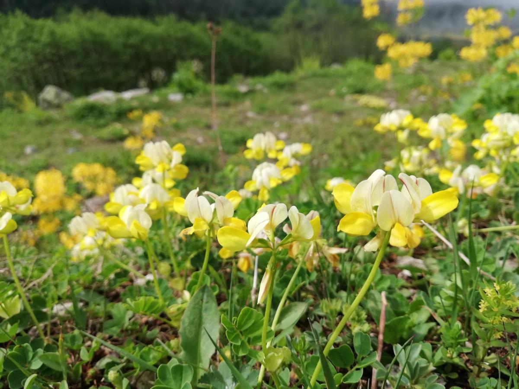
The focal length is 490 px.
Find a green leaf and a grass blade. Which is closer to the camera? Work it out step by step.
Green leaf: pixel (196, 332), depth ≈ 15.9 cm
Grass blade: pixel (123, 352), depth ≈ 13.7 cm
Depths: 13.7 < 15.9
Closer: grass blade
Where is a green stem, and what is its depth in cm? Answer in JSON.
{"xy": [280, 308], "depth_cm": 14.4}
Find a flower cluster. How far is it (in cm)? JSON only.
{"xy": [390, 207], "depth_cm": 12.2}
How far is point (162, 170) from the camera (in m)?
0.214
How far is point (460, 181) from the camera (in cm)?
23.8
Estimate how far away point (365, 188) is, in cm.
12.7
